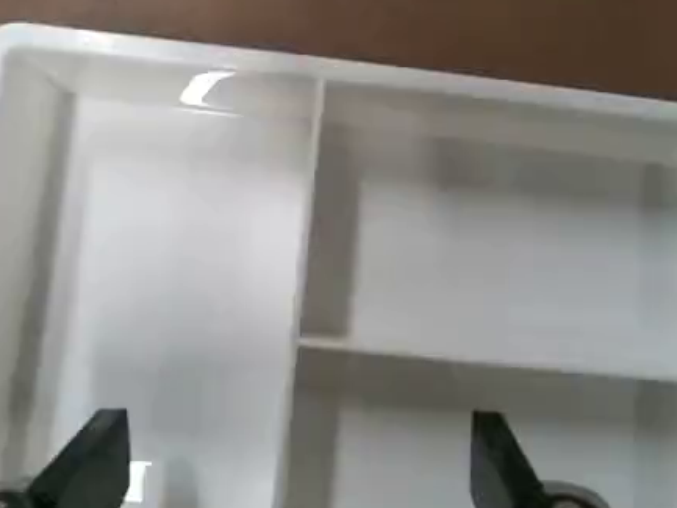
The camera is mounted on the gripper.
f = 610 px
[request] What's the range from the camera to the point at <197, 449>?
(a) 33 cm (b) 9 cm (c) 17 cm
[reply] (c)
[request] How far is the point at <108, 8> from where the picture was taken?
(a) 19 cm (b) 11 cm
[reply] (a)
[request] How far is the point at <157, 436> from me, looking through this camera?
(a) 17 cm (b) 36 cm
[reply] (a)
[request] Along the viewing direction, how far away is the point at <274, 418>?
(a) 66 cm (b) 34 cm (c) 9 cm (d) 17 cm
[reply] (d)
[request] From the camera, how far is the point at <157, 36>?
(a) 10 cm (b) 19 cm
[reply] (b)
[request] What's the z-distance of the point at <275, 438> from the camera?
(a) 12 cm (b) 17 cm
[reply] (b)
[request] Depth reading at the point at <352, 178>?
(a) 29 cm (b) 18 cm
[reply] (b)
